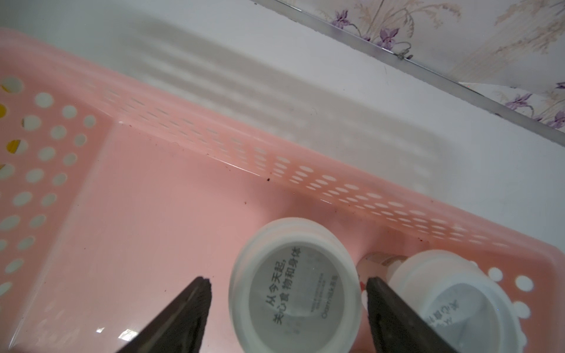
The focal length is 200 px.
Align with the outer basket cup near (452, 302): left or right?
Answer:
Right
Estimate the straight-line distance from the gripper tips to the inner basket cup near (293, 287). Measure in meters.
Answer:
0.006 meters
